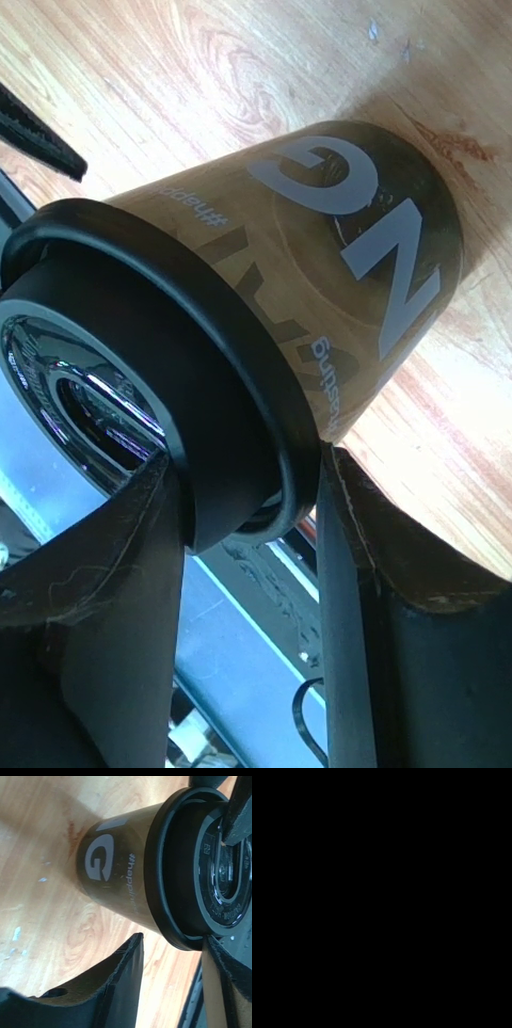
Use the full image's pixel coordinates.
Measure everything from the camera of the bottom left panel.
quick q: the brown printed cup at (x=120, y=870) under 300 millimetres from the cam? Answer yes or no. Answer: yes
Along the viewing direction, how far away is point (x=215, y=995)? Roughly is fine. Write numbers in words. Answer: eighty-eight millimetres
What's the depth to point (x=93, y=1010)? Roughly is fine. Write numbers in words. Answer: fifty-nine millimetres
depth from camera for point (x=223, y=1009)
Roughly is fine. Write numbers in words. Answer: seventy-four millimetres
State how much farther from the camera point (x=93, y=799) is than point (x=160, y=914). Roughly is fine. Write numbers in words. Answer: eighty-three millimetres
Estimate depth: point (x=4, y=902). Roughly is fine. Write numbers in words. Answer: one hundred eighty-two millimetres
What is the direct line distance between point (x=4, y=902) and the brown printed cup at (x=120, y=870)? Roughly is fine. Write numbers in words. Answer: seventy-nine millimetres
